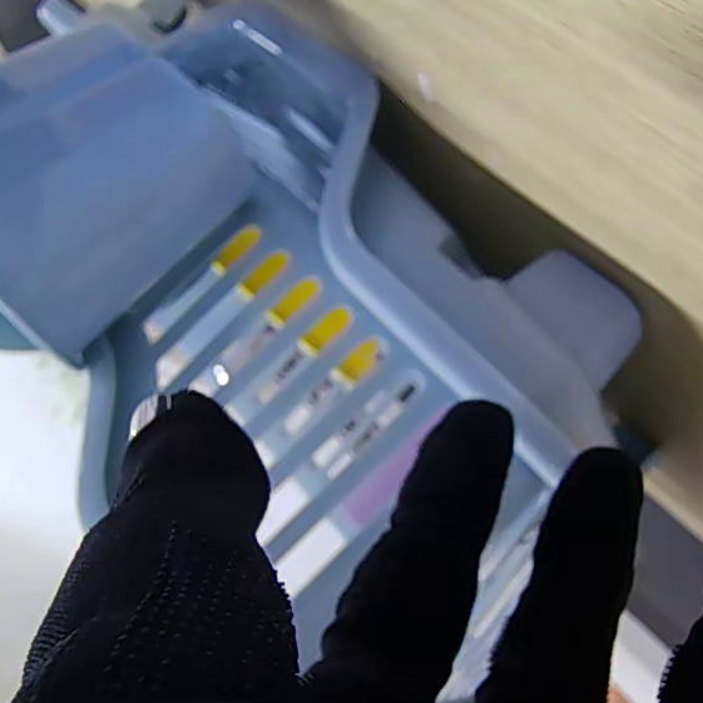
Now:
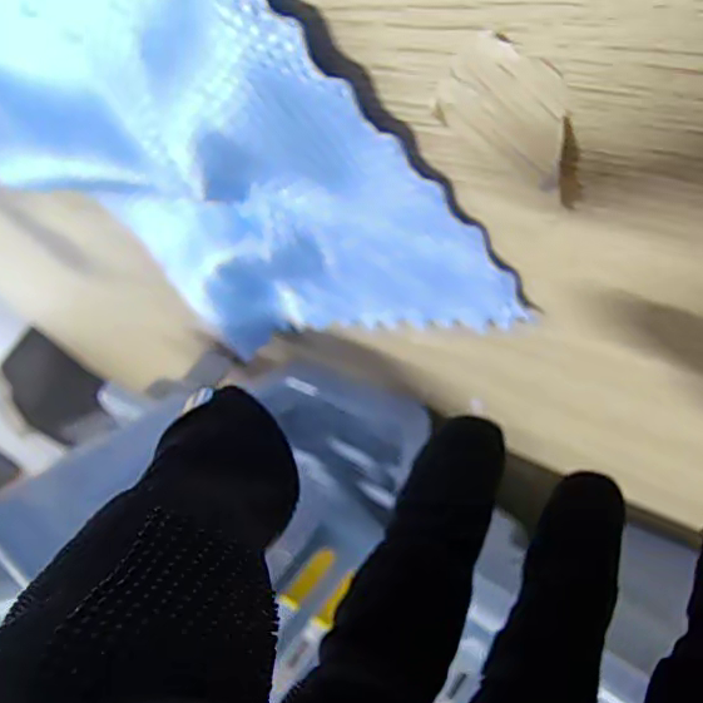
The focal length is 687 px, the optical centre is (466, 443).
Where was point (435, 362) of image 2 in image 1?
[382, 18]
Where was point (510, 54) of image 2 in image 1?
out of view
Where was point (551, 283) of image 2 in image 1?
out of view
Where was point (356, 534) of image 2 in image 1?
[287, 216]
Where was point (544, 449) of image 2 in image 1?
[493, 153]
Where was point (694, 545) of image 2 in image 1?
[626, 290]
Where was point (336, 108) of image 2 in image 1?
out of view
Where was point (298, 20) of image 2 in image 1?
out of view
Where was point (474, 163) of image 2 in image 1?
out of view
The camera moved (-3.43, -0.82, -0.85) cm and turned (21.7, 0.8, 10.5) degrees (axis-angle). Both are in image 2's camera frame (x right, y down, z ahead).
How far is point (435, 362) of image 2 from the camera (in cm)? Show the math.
In image 1: (382, 18)
Lens distortion: small
With the camera's turn undone = (382, 18) rotated by (-21.7, -0.8, -10.5) degrees = (340, 339)
Parallax in x = 340 − 435 = -95 px
Pixels from centre = 340 − 466 = -126 px
Depth = (focal length × move right − pixels from centre × move ahead) / parallax = (687 × (-3.43) − (-126) × (-0.85)) / (-95) = (-2356.41 − 107.1) / (-95) = -2463.51 / (-95) = 25.9 cm
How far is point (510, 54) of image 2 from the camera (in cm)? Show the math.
In image 1: out of view, so can't triangulate
Depth by eye ≈ 12.1 cm
